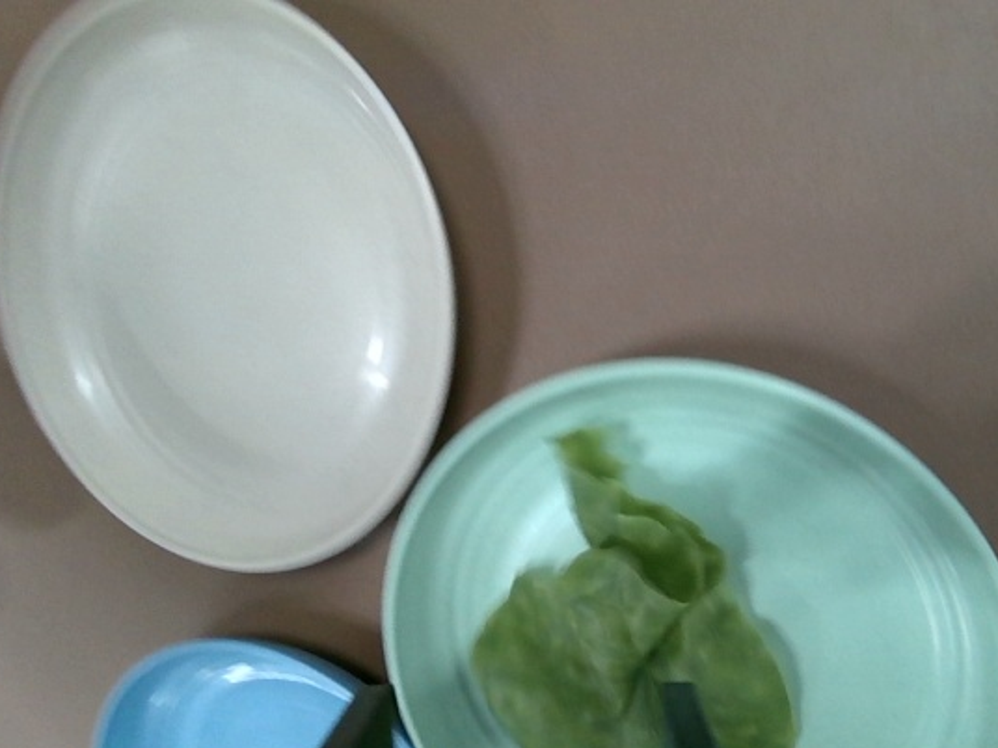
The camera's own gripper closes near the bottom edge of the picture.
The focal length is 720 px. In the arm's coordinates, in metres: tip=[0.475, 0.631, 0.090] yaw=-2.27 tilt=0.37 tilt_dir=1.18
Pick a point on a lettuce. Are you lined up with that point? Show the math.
Lettuce: pixel (626, 652)
Where the gripper would land: (607, 600)
Error right in the image ≈ 0.007 m
Error up in the image ≈ -0.015 m
Image right, in the arm's axes = (cos(yaw), sin(yaw)) = (cos(-2.27), sin(-2.27)) = (-0.644, -0.765)
Image up, in the arm's axes = (-sin(yaw), cos(yaw)) = (0.765, -0.644)
Move = error right × image right + error up × image up = 0.007 × (-0.644, -0.765) + (-0.015) × (0.765, -0.644) = (-0.016, 0.004) m
New position = tip + move = (0.475, 0.631) + (-0.016, 0.004) = (0.459, 0.635) m
Length of the move = √((-0.016)² + 0.004²) = 0.016 m
Lined up (within 0.02 m)? 0.016 < 0.02, so yes
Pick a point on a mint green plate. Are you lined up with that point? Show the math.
Mint green plate: pixel (907, 596)
Where the gripper would land: (607, 600)
Error right in the image ≈ 0.086 m
Error up in the image ≈ 0.005 m
Image right, in the arm's axes = (cos(yaw), sin(yaw)) = (cos(-2.27), sin(-2.27)) = (-0.644, -0.765)
Image up, in the arm's axes = (-sin(yaw), cos(yaw)) = (0.765, -0.644)
Move = error right × image right + error up × image up = 0.086 × (-0.644, -0.765) + 0.005 × (0.765, -0.644) = (-0.052, -0.069) m
New position = tip + move = (0.475, 0.631) + (-0.052, -0.069) = (0.423, 0.562) m
Length of the move = √((-0.052)² + (-0.069)²) = 0.086 m
Lined up (within 0.02 m)? 0.086 ≥ 0.02, so no
